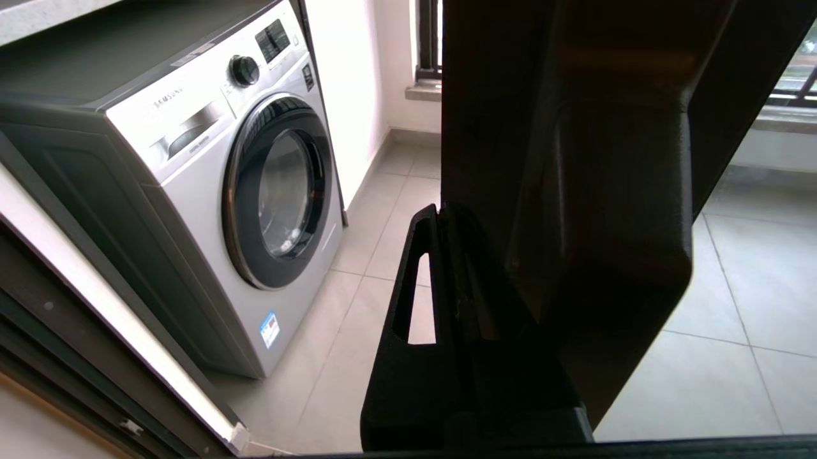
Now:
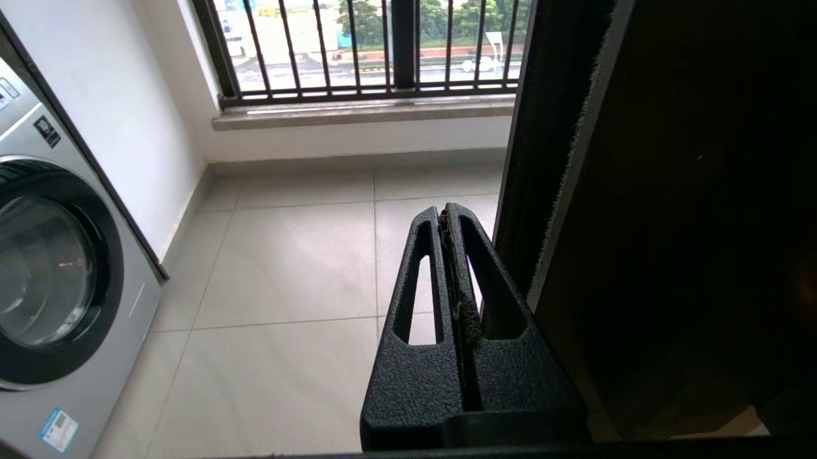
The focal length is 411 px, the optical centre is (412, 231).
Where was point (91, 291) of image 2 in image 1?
[306, 218]
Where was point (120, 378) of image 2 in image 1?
[307, 302]
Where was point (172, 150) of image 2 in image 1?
[371, 110]
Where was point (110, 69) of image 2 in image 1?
[348, 29]
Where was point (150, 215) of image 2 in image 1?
[347, 165]
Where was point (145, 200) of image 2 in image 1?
[347, 151]
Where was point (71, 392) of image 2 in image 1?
[279, 302]
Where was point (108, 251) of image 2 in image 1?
[324, 189]
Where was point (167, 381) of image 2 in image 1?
[341, 315]
